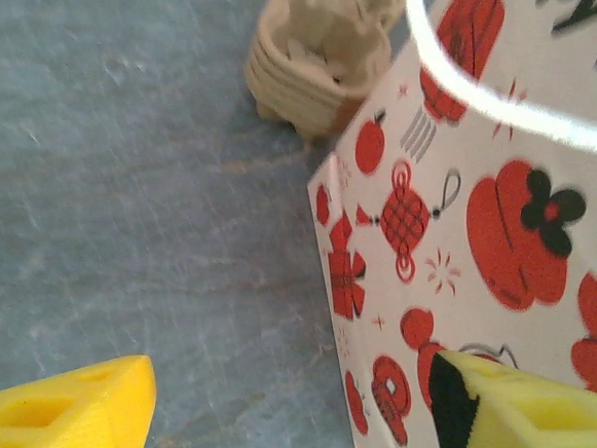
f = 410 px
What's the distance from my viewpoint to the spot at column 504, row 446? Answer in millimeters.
63 mm

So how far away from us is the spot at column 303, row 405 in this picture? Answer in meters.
0.283 m

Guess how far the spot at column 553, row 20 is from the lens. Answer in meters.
0.134 m

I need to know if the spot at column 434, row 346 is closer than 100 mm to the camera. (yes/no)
no

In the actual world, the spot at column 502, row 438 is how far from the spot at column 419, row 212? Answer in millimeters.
155 mm

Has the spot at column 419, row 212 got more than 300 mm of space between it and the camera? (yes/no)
no

